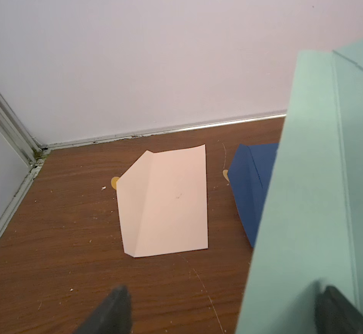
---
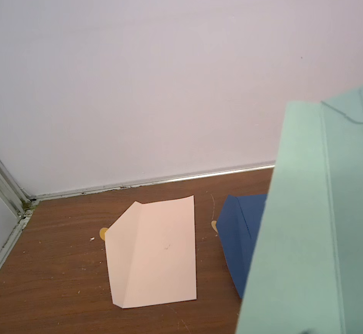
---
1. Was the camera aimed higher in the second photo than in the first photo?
Yes.
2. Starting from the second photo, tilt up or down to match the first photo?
Down.
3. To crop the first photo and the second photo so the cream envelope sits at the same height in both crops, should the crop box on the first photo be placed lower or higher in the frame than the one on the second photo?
Higher.
